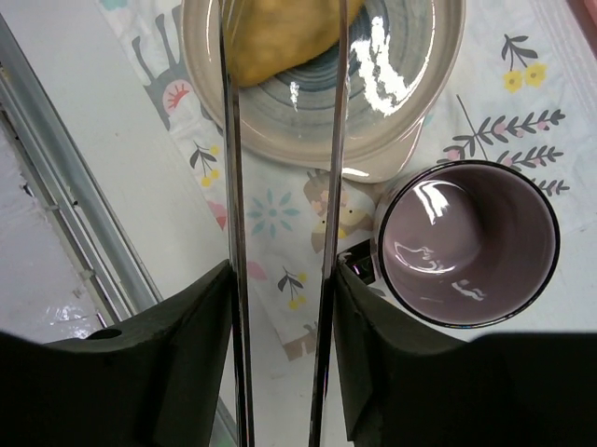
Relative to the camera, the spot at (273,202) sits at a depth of 0.282 meters.
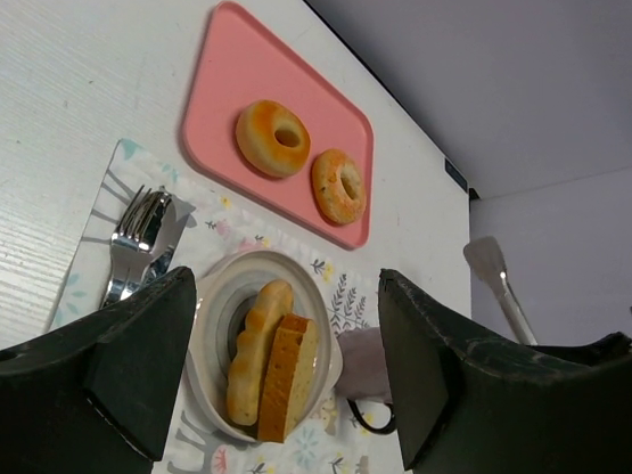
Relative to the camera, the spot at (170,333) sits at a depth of 0.119 meters.
